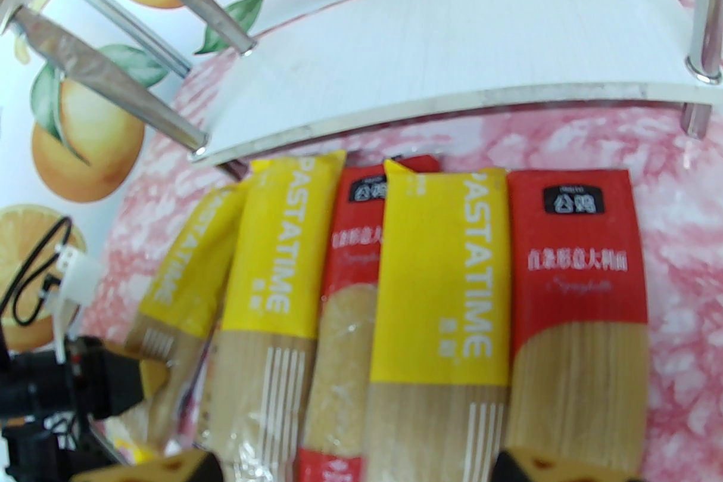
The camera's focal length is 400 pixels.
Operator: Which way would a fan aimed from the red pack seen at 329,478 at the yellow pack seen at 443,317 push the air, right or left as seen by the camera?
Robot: right
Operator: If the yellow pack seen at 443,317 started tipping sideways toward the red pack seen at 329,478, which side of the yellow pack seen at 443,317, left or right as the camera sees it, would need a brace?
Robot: left
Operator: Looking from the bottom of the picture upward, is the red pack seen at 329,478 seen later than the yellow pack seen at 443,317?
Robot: no
